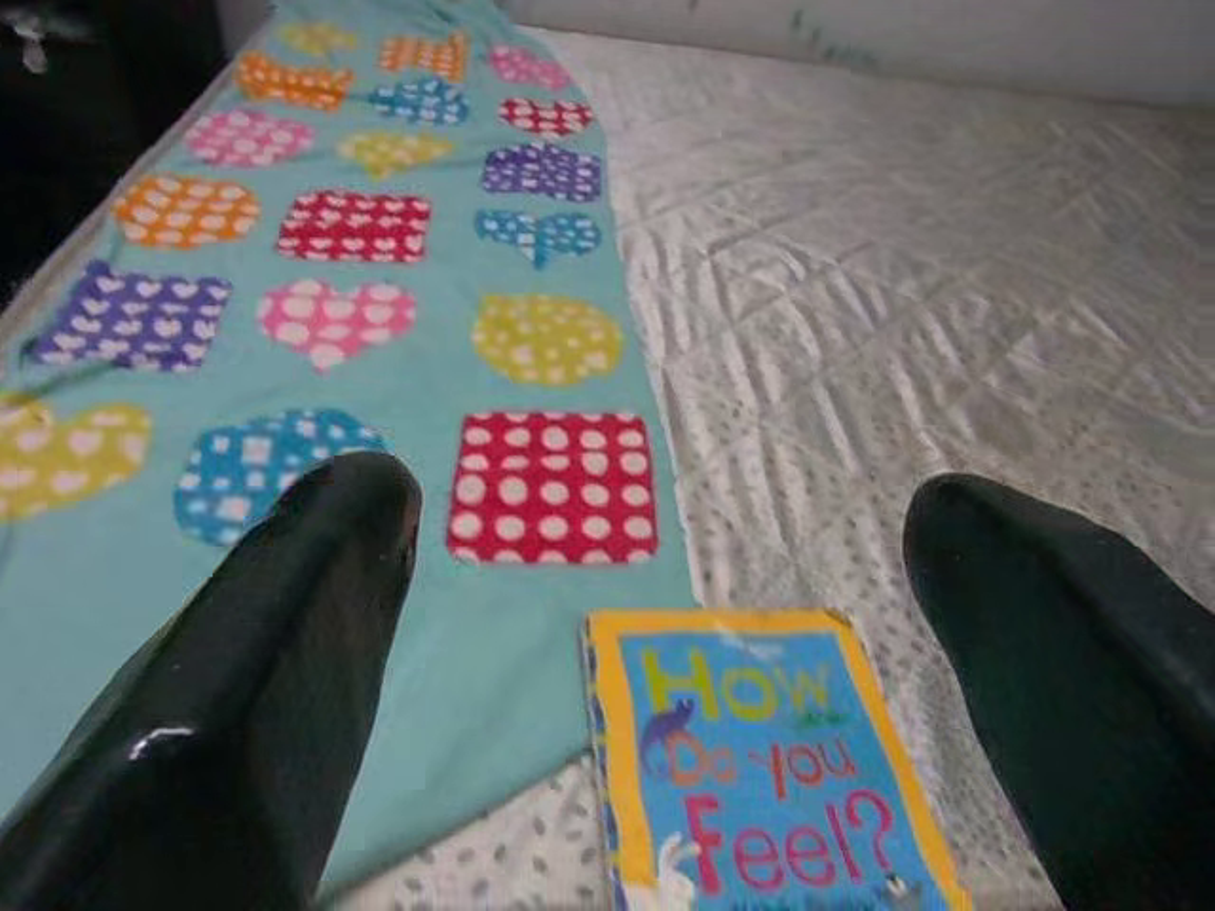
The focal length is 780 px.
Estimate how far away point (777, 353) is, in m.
0.679
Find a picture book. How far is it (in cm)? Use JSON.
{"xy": [769, 762], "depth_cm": 39.8}
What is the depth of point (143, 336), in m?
0.584
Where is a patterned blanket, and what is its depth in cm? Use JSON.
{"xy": [340, 363], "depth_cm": 59.2}
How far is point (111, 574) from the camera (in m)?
0.436
